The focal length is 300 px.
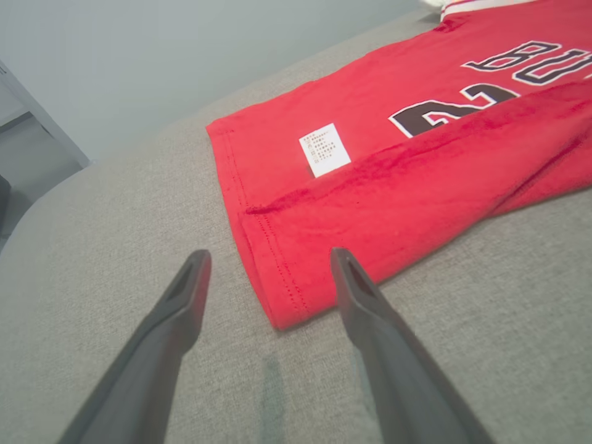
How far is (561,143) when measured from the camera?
170 mm

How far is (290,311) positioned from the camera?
0.168m

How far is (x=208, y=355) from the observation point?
17.2cm

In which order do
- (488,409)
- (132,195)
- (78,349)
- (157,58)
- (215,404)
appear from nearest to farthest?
(488,409) → (215,404) → (78,349) → (132,195) → (157,58)

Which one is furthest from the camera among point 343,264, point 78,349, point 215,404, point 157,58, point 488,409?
point 157,58

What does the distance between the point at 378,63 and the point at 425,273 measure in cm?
22.7

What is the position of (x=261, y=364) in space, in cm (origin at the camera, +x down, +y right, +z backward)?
(7.6, -1.8, -16.2)

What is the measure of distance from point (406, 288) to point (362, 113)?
155 millimetres

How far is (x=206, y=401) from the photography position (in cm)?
15.9

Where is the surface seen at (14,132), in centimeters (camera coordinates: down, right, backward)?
(-64.4, -202.0, -197.5)

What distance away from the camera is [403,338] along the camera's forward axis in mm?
71

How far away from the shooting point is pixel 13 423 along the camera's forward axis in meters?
0.180

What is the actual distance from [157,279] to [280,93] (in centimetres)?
24.4

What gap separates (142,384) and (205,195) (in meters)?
0.211

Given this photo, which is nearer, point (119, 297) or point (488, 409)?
point (488, 409)

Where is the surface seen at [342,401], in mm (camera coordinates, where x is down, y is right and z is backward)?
(84, 22, -146)

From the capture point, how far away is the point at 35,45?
1.490 feet

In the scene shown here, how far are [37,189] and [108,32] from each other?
1.306 meters

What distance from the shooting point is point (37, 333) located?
22.1 centimetres

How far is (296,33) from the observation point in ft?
1.952

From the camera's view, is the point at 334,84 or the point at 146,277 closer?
the point at 146,277

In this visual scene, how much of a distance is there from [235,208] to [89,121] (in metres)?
0.533

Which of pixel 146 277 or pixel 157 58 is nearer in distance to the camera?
pixel 146 277
